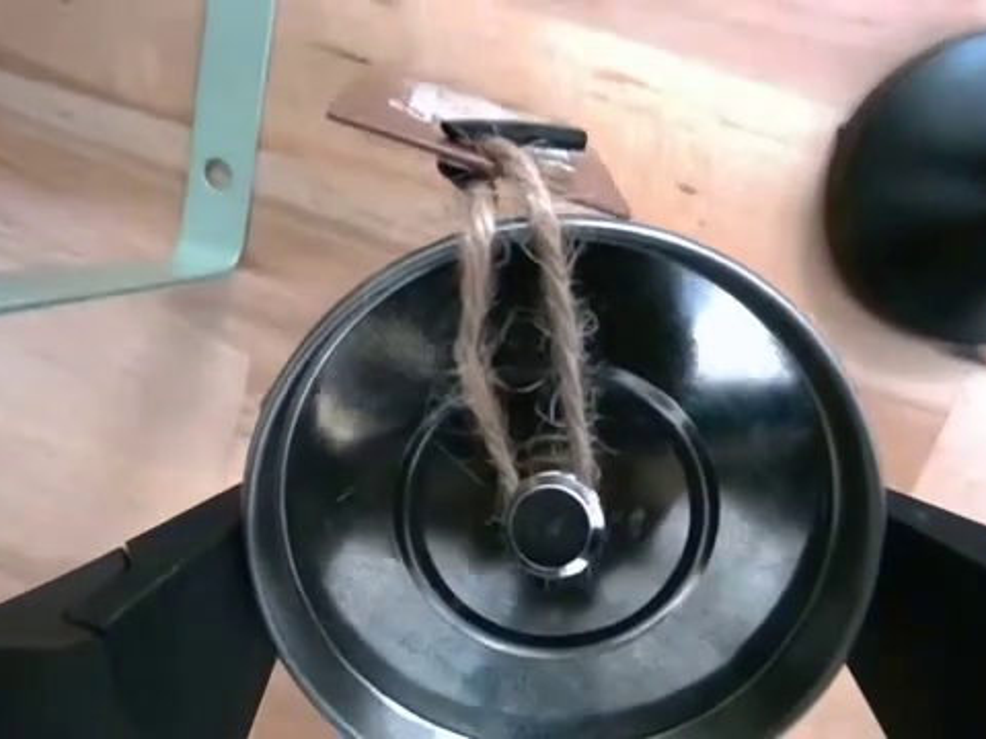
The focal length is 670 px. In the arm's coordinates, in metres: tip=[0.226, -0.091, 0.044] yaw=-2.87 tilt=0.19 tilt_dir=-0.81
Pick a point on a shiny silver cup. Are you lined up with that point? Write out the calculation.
Shiny silver cup: pixel (561, 493)
Where the gripper would land: (560, 483)
Offset right in the image ≈ 0.000 m
Offset up in the image ≈ 0.010 m
Image right, in the arm's axes = (cos(yaw), sin(yaw)) = (cos(-2.87), sin(-2.87)) = (-0.963, -0.268)
Image up, in the arm's axes = (-sin(yaw), cos(yaw)) = (0.268, -0.963)
Move = offset right × image right + offset up × image up = 0.000 × (-0.963, -0.268) + 0.010 × (0.268, -0.963) = (0.003, -0.010) m
Target = tip + move = (0.226, -0.091) + (0.003, -0.010) = (0.229, -0.101) m
Distance to move = √(0.003² + (-0.010)²) = 0.010 m
Lined up (within 0.02 m)? 0.010 < 0.02, so yes
